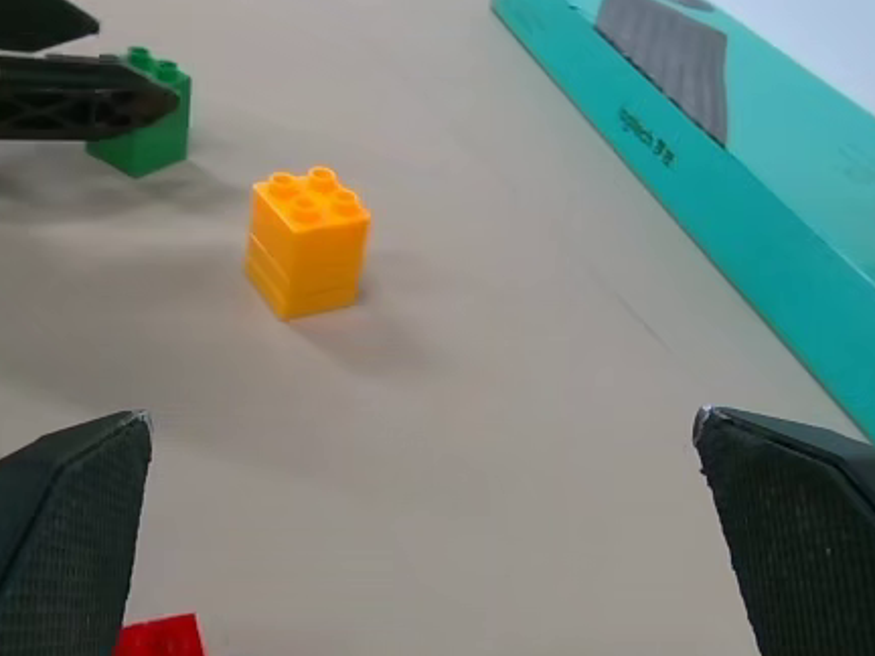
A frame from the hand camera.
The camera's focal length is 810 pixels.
- If the image were flipped so that up becomes down, which side of the small studded yellow-orange plastic cube at <310, 221> would the green cube at <140, 152> be on, right or left?
- left
- To put the green cube at <140, 152> at the image centre by sliding the object itself, should it move left or right?
- right
